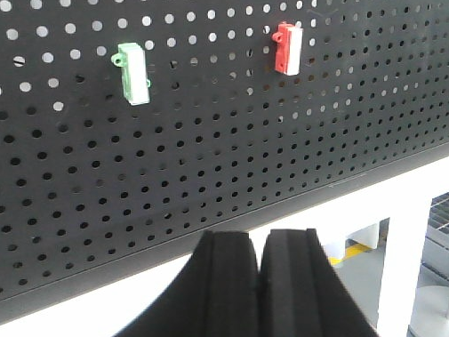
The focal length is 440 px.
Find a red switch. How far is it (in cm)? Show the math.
Pixel: (287, 37)
Opposite edges: (284, 73), (288, 23)
Size in the image = sqrt((288 - 284)^2 + (73 - 23)^2) = 50 px
Actual size: about 3.8 cm
Depth = focal length * actual size / size in the image = 440 * 3.8 / 50 = 33.4 cm
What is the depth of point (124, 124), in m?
0.31
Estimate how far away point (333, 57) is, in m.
0.39
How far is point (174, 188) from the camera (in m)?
0.35
